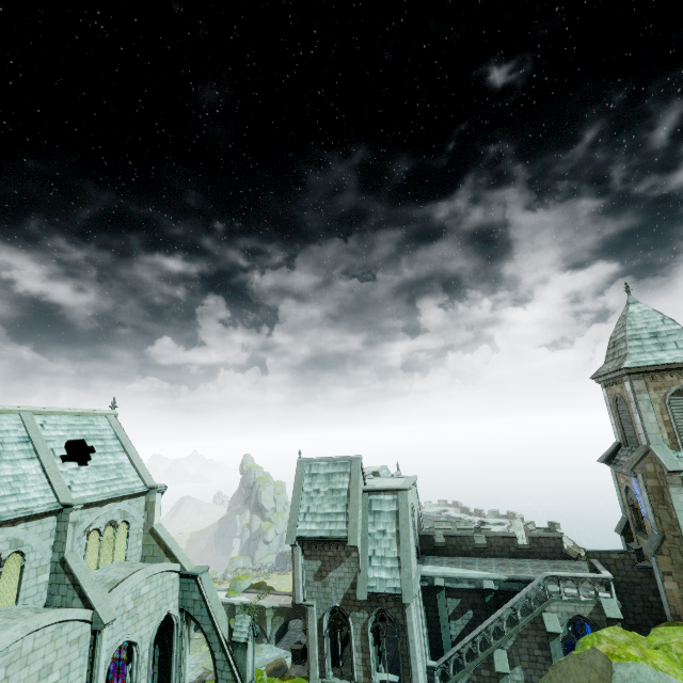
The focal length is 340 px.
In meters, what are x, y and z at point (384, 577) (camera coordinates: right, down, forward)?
(2.93, 16.04, 23.17)

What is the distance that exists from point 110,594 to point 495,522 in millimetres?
69107

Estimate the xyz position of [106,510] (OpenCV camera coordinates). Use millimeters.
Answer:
(-14879, 10696, 21594)

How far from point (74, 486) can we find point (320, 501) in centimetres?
1607

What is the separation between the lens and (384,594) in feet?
74.5

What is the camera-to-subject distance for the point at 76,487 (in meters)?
20.8

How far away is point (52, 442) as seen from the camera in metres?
22.0

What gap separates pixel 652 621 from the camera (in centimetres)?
2092

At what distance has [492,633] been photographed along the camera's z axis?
2181cm

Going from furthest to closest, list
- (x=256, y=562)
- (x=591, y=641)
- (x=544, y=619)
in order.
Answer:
(x=256, y=562)
(x=544, y=619)
(x=591, y=641)

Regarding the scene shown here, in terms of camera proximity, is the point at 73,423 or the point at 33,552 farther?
the point at 73,423

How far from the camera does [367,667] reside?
2234 cm

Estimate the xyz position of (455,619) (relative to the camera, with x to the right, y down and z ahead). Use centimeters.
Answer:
(800, 1958, 2405)

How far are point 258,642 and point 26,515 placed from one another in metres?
46.4

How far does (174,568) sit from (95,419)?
12555mm

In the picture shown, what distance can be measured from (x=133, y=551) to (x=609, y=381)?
35.5 m

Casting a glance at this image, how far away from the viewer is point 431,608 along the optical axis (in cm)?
2464

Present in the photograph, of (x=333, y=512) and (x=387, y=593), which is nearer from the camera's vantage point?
(x=387, y=593)

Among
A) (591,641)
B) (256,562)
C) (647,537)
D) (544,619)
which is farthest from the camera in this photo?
(256,562)

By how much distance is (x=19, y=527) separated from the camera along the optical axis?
17391mm

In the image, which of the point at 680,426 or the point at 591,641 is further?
the point at 680,426

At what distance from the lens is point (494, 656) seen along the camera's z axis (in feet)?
67.8

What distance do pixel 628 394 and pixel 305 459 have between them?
23774 mm
